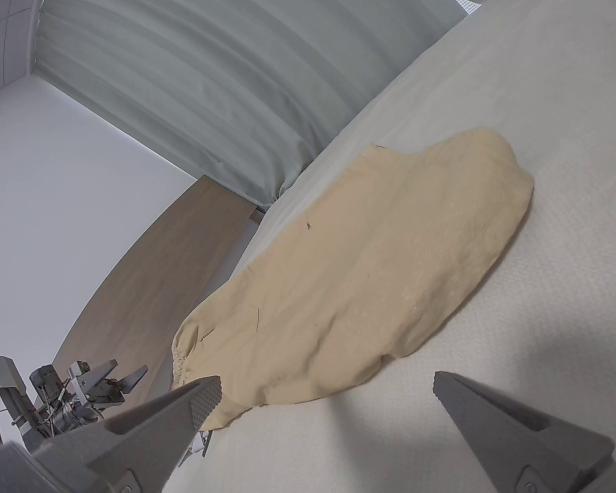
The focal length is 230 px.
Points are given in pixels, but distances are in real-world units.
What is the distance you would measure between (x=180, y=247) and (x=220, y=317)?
2.831ft

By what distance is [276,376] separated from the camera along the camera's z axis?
0.14m

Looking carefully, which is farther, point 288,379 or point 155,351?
point 155,351

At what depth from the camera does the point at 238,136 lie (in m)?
1.16

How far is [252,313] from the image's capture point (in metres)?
0.32

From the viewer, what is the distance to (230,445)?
186 mm

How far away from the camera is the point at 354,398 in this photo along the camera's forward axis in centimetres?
10.7

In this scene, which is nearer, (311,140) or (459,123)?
(459,123)

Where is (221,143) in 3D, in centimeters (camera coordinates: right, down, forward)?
(-49.0, -58.5, 121.3)

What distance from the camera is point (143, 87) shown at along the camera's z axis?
1001 millimetres

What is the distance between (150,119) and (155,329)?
119.1cm

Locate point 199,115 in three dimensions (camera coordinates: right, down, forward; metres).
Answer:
(-0.597, -0.716, 1.106)

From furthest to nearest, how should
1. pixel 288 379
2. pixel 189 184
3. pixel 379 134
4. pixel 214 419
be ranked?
1. pixel 189 184
2. pixel 379 134
3. pixel 214 419
4. pixel 288 379

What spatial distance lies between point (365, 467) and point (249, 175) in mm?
1392

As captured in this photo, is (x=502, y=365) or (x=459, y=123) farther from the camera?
(x=459, y=123)

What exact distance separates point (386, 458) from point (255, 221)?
1.41m

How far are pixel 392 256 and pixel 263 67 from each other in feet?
3.82

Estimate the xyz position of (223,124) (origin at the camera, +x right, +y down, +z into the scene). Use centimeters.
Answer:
(-45.3, -65.2, 112.6)

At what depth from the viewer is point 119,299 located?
78.4cm

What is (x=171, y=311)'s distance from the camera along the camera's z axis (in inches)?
34.59

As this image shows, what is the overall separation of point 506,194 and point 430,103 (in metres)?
0.27

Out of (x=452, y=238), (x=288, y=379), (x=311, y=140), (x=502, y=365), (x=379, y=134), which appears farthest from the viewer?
(x=311, y=140)

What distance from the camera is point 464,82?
0.688ft
